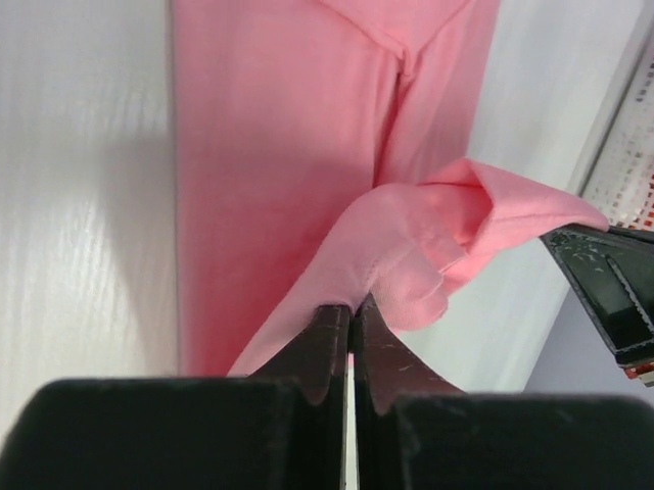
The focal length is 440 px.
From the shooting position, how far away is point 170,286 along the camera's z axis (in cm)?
19.1

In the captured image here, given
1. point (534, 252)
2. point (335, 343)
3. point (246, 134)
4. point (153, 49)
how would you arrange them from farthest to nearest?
1. point (534, 252)
2. point (246, 134)
3. point (153, 49)
4. point (335, 343)

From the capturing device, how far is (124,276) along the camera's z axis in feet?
0.57

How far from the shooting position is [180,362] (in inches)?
8.24

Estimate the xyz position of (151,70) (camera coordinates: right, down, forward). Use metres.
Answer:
(-0.060, -0.059, 0.153)

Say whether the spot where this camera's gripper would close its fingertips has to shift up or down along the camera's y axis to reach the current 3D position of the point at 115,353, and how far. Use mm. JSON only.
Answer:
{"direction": "down", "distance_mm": 25}

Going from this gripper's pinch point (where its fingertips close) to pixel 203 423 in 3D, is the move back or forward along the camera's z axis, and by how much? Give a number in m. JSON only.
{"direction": "back", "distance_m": 0.117}

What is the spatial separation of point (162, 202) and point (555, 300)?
681mm

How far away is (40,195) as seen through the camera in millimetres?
145

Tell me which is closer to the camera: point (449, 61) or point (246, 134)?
point (246, 134)

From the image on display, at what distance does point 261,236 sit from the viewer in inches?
8.28

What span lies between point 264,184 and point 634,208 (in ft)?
1.63

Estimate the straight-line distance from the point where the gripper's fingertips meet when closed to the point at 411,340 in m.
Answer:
0.24

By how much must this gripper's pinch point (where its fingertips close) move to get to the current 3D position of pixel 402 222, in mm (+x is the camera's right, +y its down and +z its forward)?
(21, -28, 22)

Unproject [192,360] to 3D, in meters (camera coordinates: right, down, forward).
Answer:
(-0.063, 0.055, 0.211)

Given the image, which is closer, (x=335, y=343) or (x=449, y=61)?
(x=335, y=343)

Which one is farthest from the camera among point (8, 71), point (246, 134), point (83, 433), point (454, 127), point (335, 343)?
point (454, 127)

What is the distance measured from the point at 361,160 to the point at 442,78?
0.08m

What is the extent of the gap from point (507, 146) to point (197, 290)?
0.926 feet

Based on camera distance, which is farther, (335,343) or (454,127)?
(454,127)

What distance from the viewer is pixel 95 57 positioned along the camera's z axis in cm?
14.1

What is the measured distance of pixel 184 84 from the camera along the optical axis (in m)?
0.16

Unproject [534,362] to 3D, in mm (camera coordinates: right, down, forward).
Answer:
(369, 210, 762)

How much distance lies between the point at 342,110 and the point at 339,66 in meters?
0.02

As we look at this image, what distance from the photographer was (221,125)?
17.7 centimetres

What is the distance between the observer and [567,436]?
0.03 meters

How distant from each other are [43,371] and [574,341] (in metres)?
0.83
